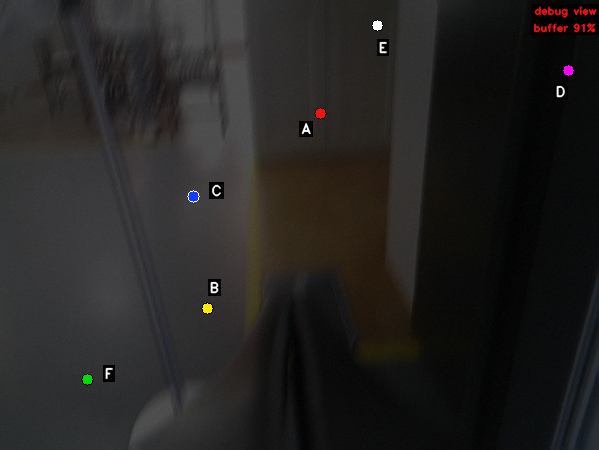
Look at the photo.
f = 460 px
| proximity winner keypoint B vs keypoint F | keypoint F |
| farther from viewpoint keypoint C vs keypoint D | keypoint C |
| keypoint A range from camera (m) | 2.9 |
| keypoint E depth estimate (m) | 2.7 |
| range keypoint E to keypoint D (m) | 2.7 |
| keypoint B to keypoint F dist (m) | 0.4 |
